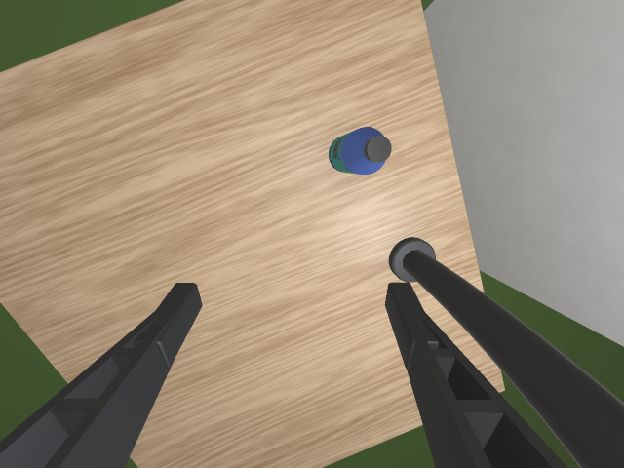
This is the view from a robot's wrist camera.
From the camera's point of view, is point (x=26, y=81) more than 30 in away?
No.

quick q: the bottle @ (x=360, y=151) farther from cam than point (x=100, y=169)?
No.

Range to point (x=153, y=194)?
17.8 in.

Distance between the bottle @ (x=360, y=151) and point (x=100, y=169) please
16.3 in.

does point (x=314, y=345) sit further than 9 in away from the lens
Yes.

